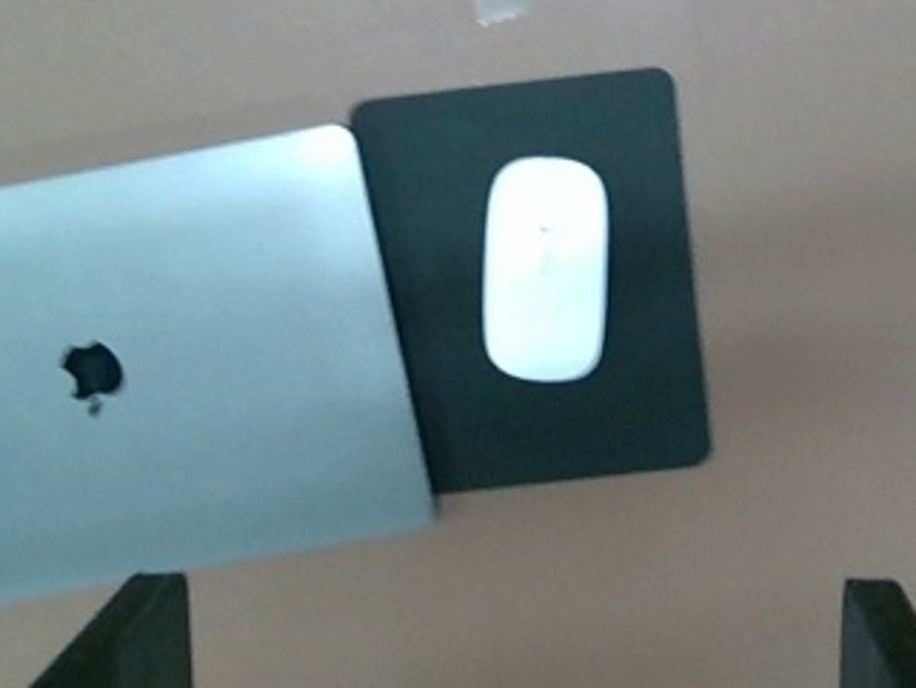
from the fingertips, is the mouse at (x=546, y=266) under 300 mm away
Nope

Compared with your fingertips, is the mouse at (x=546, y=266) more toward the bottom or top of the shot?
Top

